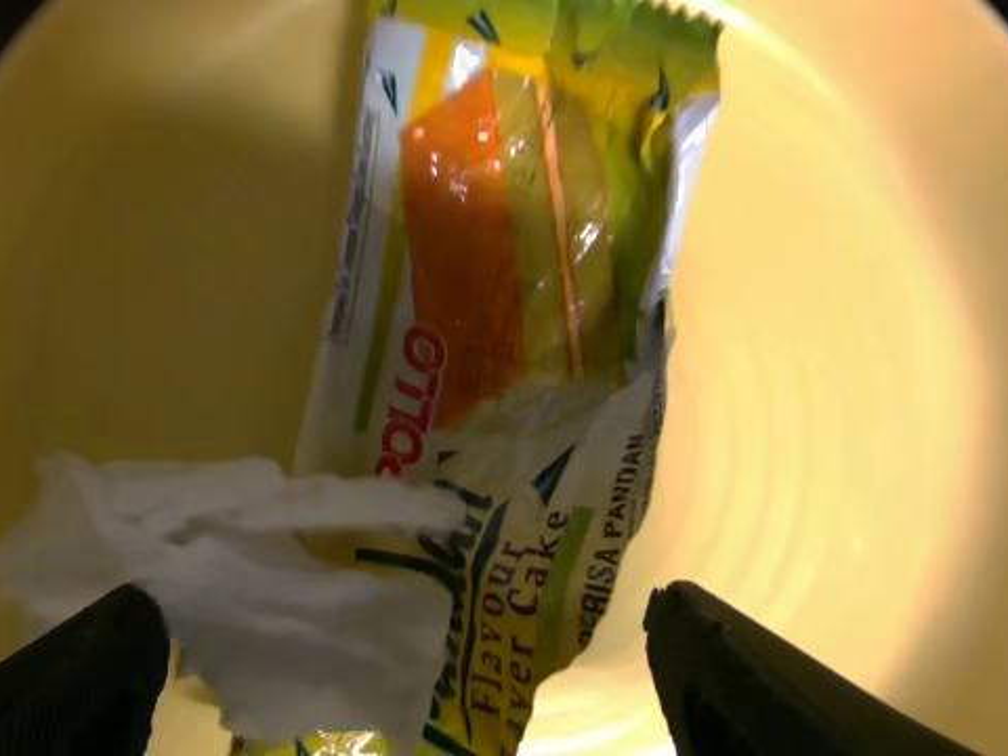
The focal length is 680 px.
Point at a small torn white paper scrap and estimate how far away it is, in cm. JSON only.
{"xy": [232, 568], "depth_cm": 9.1}
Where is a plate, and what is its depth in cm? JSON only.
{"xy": [864, 360], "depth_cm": 11.9}
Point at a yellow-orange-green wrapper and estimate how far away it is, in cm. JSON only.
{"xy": [515, 316], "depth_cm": 9.9}
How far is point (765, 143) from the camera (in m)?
0.12
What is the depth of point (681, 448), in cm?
11.8
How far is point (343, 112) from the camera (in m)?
0.11
